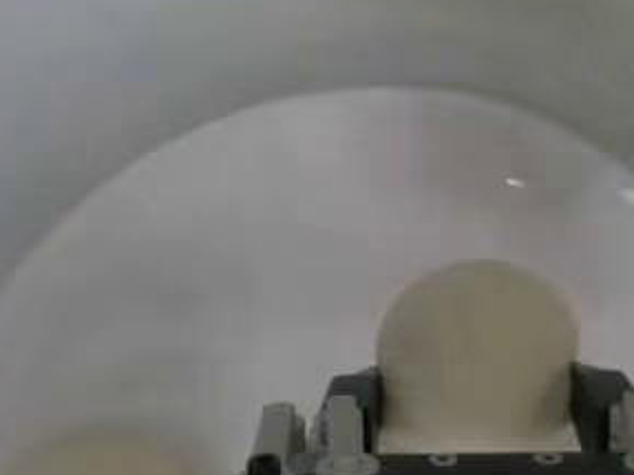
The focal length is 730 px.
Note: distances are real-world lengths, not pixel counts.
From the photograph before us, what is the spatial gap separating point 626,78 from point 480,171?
0.082m

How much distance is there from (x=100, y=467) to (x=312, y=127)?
0.135 meters

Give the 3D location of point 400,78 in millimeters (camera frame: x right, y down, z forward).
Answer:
(32, -60, 272)

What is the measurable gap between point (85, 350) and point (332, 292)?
0.273 feet

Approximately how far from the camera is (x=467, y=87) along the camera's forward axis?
0.274m

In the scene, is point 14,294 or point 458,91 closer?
point 14,294

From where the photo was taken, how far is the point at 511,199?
25.8 centimetres

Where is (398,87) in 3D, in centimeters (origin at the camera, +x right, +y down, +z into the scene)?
(3.1, -5.7, 27.2)

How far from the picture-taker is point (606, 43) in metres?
0.276

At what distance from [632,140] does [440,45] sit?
8.8 cm

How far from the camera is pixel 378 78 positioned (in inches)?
10.71

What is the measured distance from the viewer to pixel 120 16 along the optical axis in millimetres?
266

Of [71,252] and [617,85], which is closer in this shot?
[71,252]

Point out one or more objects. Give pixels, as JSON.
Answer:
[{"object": "baozi", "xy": [476, 352]}]

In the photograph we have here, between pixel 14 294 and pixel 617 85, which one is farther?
pixel 617 85

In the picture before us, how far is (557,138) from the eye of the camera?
0.811ft

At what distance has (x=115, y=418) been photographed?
0.262 m

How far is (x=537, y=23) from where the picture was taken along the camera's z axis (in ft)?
0.901
